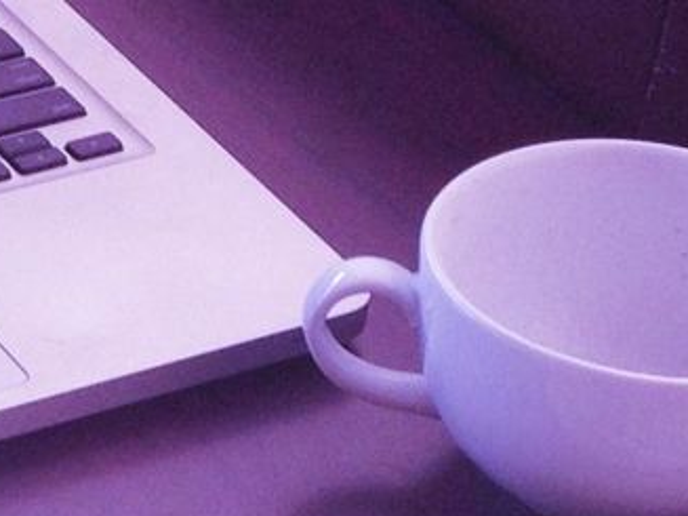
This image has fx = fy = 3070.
[request] Tell me if the mug handle would slide into a 3 inches opening without touching the sides.
[reply] Yes
